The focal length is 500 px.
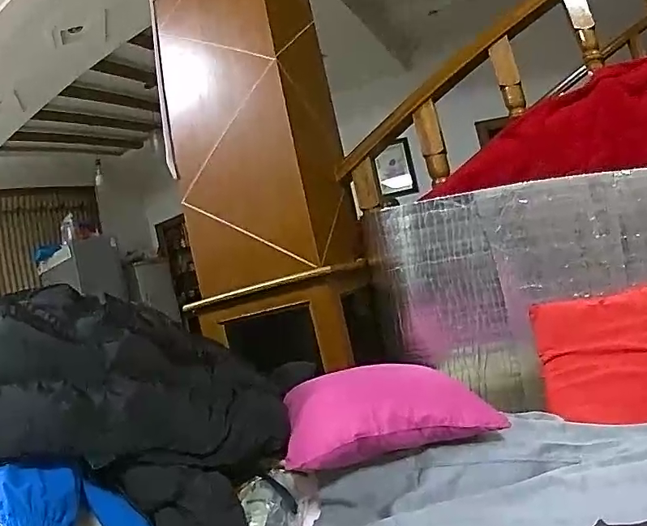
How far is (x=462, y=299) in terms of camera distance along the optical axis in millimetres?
1294

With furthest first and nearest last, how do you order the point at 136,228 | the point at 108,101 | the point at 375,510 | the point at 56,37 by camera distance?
1. the point at 136,228
2. the point at 108,101
3. the point at 56,37
4. the point at 375,510

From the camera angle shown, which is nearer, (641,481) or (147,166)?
(641,481)

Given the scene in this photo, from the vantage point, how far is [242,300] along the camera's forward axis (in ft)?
4.266

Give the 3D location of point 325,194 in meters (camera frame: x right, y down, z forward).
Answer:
(0.003, -0.185, 1.344)

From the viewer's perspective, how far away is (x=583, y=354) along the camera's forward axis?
1.050 metres

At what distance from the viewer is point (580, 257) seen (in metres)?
1.155

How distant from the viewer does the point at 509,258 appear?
123.2cm

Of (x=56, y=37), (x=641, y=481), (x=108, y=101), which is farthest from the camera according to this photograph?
(x=108, y=101)

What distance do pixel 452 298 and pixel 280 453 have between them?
26.02 inches

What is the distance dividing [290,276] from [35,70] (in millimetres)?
2811

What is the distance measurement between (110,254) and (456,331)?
3.978 m

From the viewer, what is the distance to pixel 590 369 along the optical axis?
101.0cm

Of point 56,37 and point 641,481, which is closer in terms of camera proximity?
point 641,481

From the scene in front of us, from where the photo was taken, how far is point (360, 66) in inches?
171.25

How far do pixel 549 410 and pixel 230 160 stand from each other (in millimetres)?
1013

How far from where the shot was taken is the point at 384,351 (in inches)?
54.89

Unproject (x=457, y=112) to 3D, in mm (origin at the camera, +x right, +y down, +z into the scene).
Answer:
(1153, -1421, 4301)

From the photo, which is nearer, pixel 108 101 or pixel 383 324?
pixel 383 324

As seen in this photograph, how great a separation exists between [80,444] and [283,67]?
1.040 meters

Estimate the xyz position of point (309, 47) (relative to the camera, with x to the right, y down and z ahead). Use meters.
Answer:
(-0.061, -0.695, 1.488)

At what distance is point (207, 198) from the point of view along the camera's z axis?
1.345 metres

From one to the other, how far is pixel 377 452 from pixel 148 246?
4.999 m
